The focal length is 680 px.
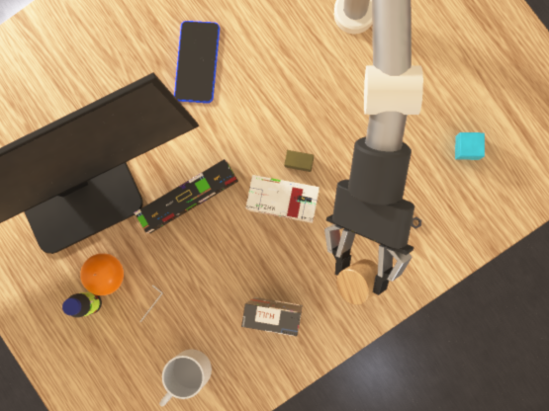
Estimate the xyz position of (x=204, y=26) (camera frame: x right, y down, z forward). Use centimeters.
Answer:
(-13.4, -34.3, 130.5)

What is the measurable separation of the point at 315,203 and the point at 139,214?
1.067 feet

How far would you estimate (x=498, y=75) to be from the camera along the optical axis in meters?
1.27

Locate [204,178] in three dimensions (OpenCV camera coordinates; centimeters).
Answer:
(-12.9, -5.0, 125.2)

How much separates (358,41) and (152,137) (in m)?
0.44

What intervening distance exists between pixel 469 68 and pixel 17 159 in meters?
0.82

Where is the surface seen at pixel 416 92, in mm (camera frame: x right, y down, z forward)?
(164, -131, 796)

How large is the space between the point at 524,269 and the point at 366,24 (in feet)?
3.33

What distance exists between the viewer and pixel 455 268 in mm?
1252

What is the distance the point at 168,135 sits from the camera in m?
1.18

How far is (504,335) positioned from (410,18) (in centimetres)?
137.8

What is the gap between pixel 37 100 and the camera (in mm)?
1323

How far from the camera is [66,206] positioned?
1293 mm

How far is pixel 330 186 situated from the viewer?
4.188 feet

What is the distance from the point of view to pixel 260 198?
3.961 ft

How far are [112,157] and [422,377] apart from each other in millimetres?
1201

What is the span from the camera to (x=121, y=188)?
1.29 m

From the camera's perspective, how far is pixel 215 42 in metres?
1.30
